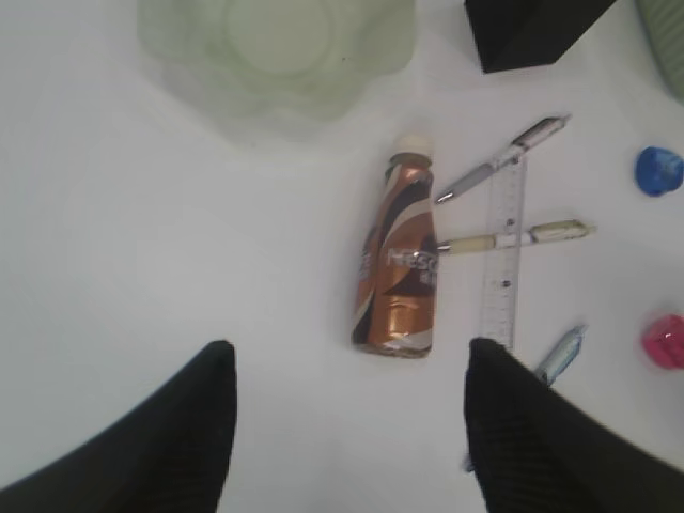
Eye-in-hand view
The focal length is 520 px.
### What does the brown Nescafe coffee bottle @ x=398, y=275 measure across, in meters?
0.050 m.

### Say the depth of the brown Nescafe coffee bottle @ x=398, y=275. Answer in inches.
14.0 in.

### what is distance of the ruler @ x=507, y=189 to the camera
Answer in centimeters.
43.9 cm.

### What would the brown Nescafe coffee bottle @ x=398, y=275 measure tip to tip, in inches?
6.5 in.

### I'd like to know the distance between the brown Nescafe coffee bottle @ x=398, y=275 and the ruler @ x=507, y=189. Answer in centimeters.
14.6 cm.

